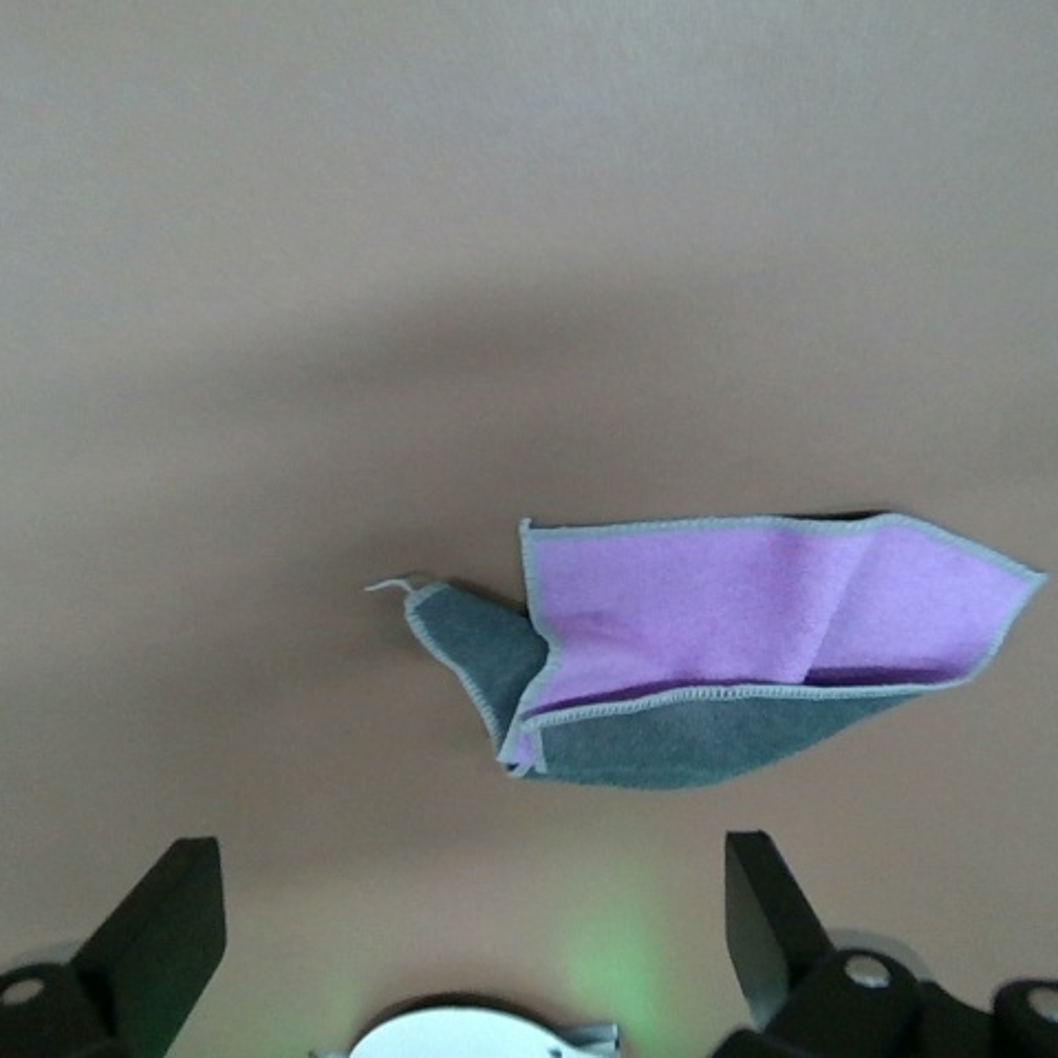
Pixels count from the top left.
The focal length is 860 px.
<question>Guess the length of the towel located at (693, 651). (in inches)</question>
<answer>about 9.9 inches</answer>
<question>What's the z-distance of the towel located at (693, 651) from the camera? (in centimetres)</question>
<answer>about 38.6 centimetres</answer>
